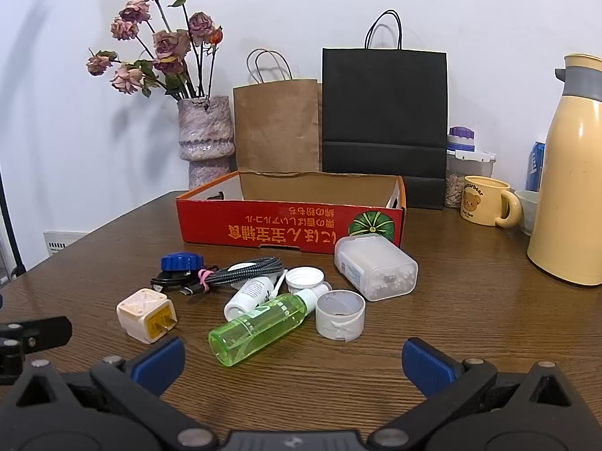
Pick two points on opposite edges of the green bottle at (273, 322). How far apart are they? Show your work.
True span ~ 3.2 cm
Edge pixels: (262, 304), (281, 336)
Span in the image = sqrt((281 - 262)**2 + (336 - 304)**2) = 37 px
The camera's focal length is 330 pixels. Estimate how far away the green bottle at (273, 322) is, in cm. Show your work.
Distance from the camera = focal length * true span / span in the image = 330 * 3.2 / 37 = 28.5 cm
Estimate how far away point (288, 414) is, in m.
0.213
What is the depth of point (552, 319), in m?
0.282
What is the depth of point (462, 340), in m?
0.273
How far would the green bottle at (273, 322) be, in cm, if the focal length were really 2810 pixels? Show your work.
Distance from the camera = focal length * true span / span in the image = 2810 * 3.2 / 37 = 243.0 cm
